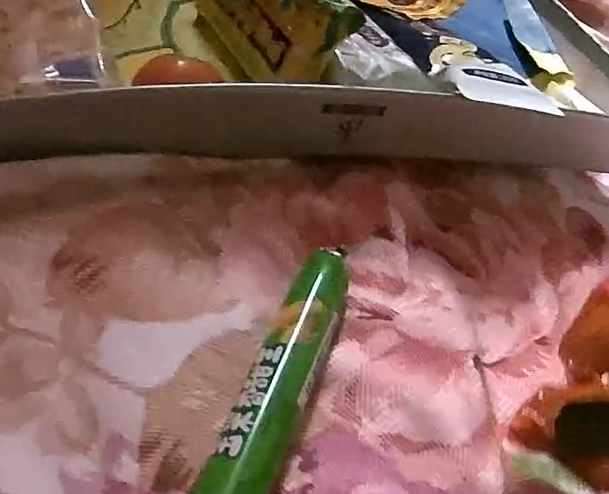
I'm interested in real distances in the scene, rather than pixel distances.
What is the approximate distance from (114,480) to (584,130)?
23.6 centimetres

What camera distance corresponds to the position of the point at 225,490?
150mm

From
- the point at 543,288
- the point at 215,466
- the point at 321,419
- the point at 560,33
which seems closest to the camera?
the point at 215,466

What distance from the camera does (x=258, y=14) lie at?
25.6cm

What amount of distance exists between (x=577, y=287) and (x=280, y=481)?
166 millimetres

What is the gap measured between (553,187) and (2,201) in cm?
23.6

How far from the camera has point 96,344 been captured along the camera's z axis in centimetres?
18.2

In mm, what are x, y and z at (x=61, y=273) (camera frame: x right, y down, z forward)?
(-75, 7, 193)

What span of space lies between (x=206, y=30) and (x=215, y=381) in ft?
0.604

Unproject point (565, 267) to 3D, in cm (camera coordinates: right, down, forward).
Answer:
(11.5, 0.4, 27.3)

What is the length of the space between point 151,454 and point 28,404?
3.7 cm

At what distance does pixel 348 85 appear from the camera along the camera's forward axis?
0.223 m

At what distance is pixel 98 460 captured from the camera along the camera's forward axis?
0.520ft

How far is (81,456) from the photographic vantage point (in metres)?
0.158

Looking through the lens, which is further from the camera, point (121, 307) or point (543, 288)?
point (543, 288)

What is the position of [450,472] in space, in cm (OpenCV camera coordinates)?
(4.6, 6.7, 18.9)

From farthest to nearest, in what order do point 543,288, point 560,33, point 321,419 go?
point 560,33
point 543,288
point 321,419

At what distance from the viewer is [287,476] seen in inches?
6.86

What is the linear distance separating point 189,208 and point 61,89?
6.1 cm

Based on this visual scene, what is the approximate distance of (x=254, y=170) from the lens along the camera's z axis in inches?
9.39

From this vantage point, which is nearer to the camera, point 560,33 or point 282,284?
point 282,284

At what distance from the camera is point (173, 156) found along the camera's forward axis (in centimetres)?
22.6

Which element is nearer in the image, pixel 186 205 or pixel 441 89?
pixel 186 205
